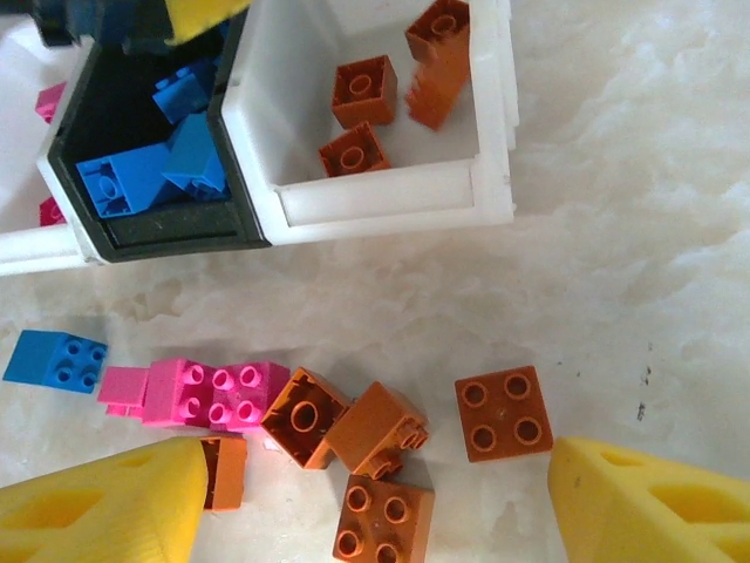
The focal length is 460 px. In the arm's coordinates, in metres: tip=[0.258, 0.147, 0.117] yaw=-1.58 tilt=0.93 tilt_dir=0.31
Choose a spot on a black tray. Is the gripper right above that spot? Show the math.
Black tray: at (177, 235)
Going straight down, the gripper lands at: (482, 475)
Offset right in the image ≈ -0.148 m
Offset up in the image ≈ 0.126 m
Image right, in the arm's axes = (cos(yaw), sin(yaw)) = (cos(-1.58), sin(-1.58)) = (-0.009, -1.000)
Image up, in the arm's axes = (-sin(yaw), cos(yaw)) = (1.000, -0.009)
Move = offset right × image right + offset up × image up = -0.148 × (-0.009, -1.000) + 0.126 × (1.000, -0.009) = (0.127, 0.147) m
New position = tip + move = (0.258, 0.147) + (0.127, 0.147) = (0.385, 0.294) m
Length of the move = √(0.127² + 0.147²) = 0.194 m
Lined up (within 0.02 m)? 0.194 ≥ 0.02, so no
